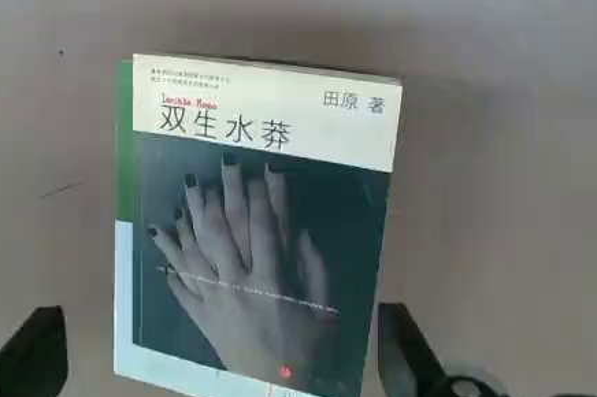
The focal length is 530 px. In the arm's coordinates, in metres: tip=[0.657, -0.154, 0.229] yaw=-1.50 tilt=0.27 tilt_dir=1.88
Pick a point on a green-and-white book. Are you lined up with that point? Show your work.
Green-and-white book: at (123, 201)
Going straight down, the gripper lands at: (313, 166)
Error right in the image ≈ -0.135 m
Error up in the image ≈ -0.038 m
Image right, in the arm's axes = (cos(yaw), sin(yaw)) = (cos(-1.50), sin(-1.50)) = (0.071, -0.997)
Image up, in the arm's axes = (-sin(yaw), cos(yaw)) = (0.997, 0.071)
Move = error right · image right + error up · image up = -0.135 · (0.071, -0.997) + (-0.038) · (0.997, 0.071) = (-0.047, 0.132) m
New position = tip + move = (0.657, -0.154) + (-0.047, 0.132) = (0.610, -0.022) m
Distance to move = √((-0.047)² + 0.132²) = 0.140 m
Lined up (within 0.02 m)? 0.140 ≥ 0.02, so no
